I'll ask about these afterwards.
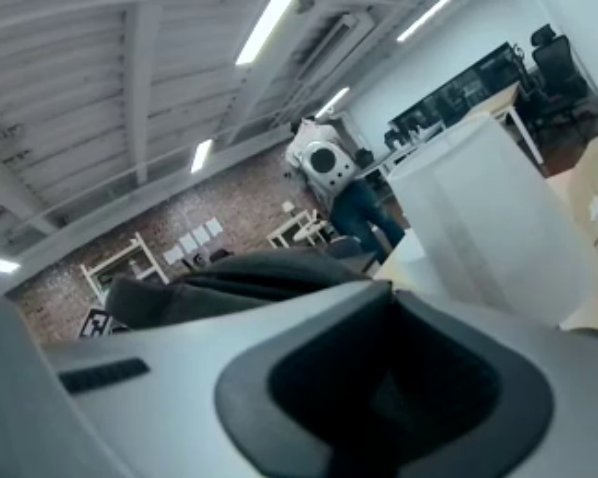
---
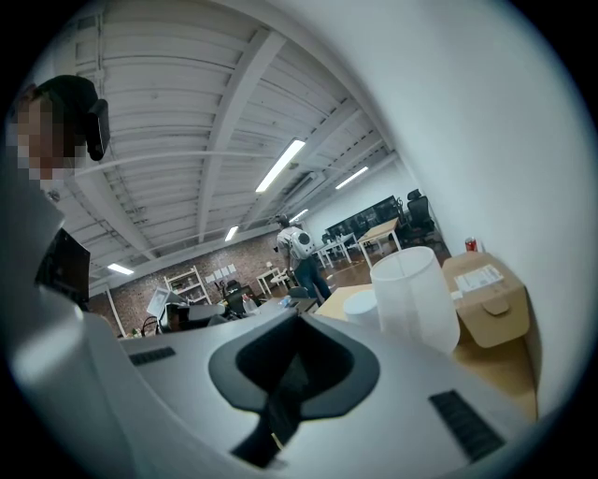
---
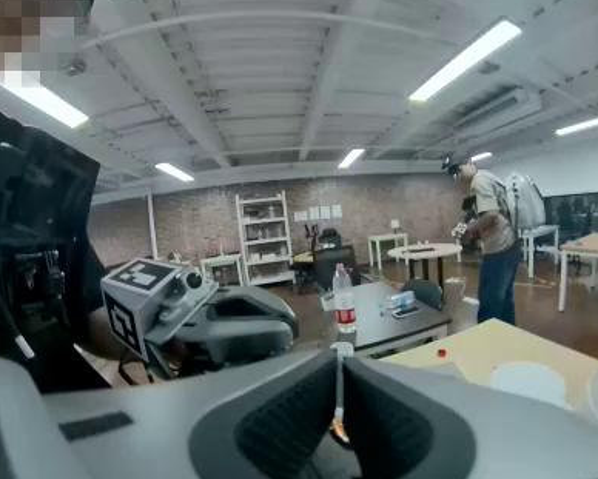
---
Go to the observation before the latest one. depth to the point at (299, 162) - 224 centimetres
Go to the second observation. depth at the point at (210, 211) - 335 centimetres
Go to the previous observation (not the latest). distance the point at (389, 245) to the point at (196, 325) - 435 centimetres
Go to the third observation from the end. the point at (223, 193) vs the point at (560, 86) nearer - the point at (560, 86)
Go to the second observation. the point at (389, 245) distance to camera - 359 centimetres
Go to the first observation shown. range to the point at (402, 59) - 386 centimetres
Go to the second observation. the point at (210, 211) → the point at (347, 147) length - 403 centimetres
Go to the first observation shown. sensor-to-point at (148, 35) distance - 175 centimetres
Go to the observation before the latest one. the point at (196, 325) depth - 22 centimetres
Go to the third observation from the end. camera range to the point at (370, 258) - 122 centimetres
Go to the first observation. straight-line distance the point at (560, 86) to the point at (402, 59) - 292 centimetres
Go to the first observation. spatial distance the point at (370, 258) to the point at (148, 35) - 221 centimetres
